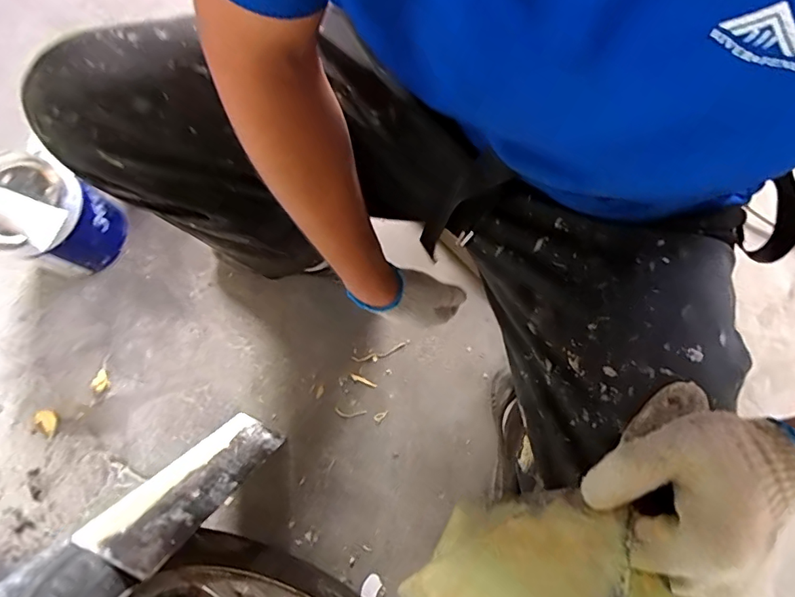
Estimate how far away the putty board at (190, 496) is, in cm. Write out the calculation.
Edge pixels: (104, 560), (275, 432)
True size ≈ 27.4 cm
Size in pixels = √((275 - 104)² + (560 - 432)²) = 214 px
Focal length ≈ 480 px
Distance from the camera = focal length · true size / size in pixels = 480 · 27.4 / 214 = 61.5 cm
